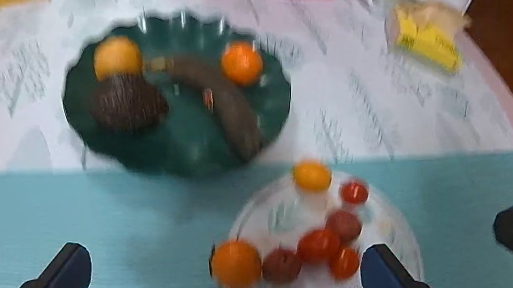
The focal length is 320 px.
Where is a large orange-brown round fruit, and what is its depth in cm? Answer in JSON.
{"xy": [233, 262], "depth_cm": 21.8}
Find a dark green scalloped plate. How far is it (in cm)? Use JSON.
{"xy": [187, 144], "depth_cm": 30.4}
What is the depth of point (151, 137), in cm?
30.2
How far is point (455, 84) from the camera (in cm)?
45.5
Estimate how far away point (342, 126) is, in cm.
35.2
